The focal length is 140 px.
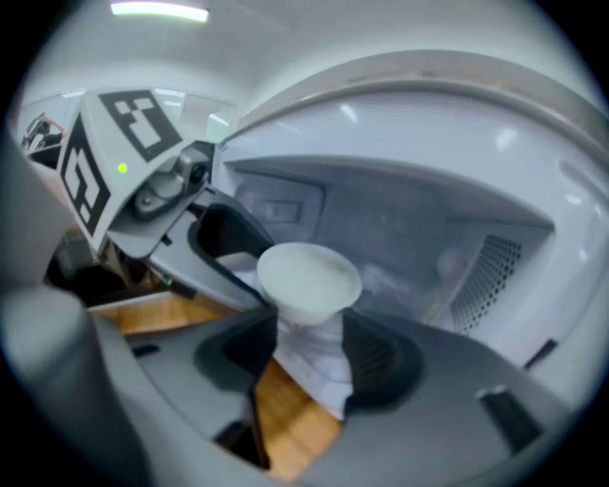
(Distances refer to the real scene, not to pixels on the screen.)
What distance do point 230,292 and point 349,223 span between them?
1.060 ft

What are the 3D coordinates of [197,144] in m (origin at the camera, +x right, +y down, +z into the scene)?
(-0.150, -0.131, 0.144)

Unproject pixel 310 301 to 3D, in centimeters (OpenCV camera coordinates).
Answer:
(0.2, 4.7, 10.4)

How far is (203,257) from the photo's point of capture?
8.2 cm

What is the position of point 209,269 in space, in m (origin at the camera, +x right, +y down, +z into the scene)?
(-0.065, 0.020, 0.083)

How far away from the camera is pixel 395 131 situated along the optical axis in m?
0.044

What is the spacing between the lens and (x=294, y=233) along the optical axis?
0.378 metres

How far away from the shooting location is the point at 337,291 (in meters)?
0.115

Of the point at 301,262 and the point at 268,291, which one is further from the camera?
the point at 301,262

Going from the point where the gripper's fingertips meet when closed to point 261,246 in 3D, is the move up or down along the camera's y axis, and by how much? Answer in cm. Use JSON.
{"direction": "up", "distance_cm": 4.5}

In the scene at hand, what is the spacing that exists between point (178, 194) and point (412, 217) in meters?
0.347

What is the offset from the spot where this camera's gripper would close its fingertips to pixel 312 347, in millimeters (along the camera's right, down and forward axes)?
(12, 69, 33)

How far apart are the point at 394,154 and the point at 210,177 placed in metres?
0.229

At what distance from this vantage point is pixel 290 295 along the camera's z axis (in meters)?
0.107

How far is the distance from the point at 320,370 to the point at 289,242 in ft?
0.951

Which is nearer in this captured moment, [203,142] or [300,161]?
[300,161]

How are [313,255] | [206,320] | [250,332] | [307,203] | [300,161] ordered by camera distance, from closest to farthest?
[250,332], [300,161], [313,255], [206,320], [307,203]

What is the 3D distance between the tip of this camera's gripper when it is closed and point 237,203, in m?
0.132

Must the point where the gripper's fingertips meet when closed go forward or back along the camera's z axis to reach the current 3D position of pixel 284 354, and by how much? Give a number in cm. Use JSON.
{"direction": "forward", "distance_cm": 2.9}

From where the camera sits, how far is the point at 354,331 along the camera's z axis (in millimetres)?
78

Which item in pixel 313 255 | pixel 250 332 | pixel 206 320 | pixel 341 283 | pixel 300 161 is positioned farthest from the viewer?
pixel 206 320

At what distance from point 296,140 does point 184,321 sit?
27.2 centimetres

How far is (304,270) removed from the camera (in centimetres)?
12.8

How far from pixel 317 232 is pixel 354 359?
1.134 ft

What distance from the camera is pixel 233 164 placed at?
170mm

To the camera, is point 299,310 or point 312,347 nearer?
point 299,310

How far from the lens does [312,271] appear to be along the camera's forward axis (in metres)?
0.128
